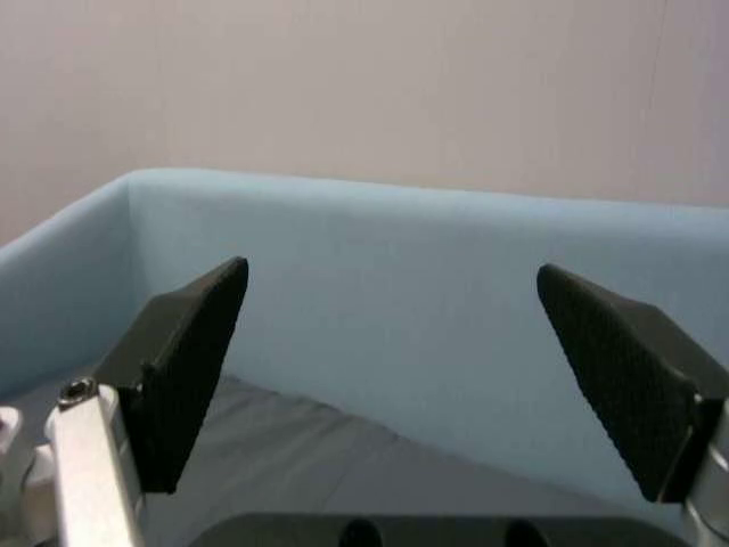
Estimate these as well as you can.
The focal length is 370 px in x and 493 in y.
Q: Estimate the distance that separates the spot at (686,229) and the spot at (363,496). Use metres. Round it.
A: roughly 0.57 metres
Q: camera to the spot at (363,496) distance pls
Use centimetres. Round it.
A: roughly 53 centimetres
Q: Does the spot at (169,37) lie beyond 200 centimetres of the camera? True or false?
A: false
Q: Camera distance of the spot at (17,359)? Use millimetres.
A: roughly 775 millimetres
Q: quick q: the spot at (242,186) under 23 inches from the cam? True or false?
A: false
